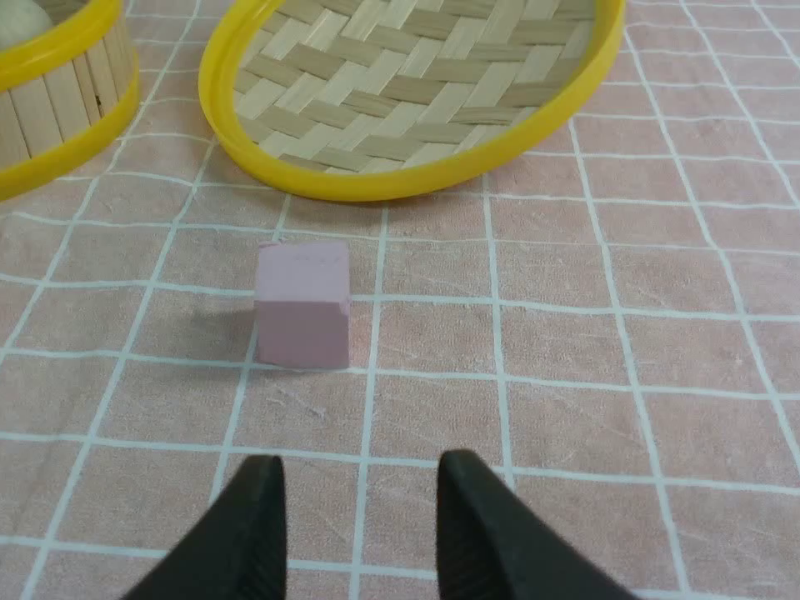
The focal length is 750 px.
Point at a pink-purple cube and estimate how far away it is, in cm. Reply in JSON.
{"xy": [302, 269], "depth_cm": 27.4}
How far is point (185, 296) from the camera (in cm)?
31.8
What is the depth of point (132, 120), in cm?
42.4
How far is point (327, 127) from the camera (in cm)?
39.8
